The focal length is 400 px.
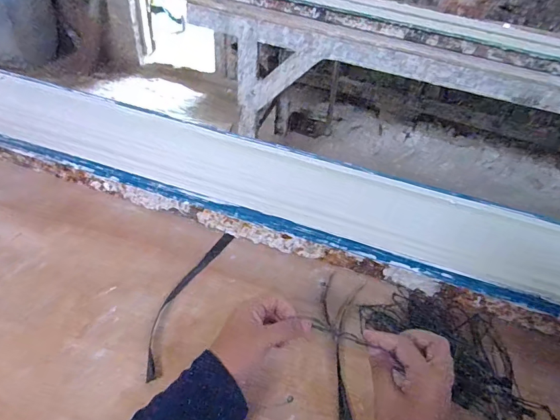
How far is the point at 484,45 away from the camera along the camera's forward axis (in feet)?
4.157

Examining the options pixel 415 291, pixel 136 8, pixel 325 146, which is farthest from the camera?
pixel 136 8

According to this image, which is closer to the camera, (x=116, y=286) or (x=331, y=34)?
(x=116, y=286)

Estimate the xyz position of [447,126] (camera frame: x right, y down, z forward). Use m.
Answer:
(0.972, -0.481, 2.321)

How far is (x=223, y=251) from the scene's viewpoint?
574 mm

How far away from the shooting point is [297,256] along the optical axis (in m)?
0.579

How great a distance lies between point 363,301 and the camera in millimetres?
529

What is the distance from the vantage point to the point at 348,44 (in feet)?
4.340

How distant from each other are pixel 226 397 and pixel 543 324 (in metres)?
0.408

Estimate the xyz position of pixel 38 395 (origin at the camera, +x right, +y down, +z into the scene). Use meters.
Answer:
(-0.246, 0.189, 0.401)

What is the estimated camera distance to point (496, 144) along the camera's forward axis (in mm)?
2301

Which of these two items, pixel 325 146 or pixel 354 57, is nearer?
pixel 354 57

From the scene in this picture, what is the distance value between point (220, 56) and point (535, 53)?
72.78 inches

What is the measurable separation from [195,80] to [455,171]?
5.684 feet

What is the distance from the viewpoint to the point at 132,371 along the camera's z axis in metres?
0.432

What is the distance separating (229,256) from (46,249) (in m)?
0.247

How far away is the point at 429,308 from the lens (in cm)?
52.6

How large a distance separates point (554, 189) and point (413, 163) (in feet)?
2.523

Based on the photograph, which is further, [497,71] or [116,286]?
[497,71]

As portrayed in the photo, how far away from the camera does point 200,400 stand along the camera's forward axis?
0.372m

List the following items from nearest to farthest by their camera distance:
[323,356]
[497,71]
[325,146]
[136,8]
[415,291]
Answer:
[323,356] → [415,291] → [497,71] → [325,146] → [136,8]

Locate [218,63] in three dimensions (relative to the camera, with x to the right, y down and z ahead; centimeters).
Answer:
(-39.9, -94.5, 259.7)

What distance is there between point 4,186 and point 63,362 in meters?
0.347
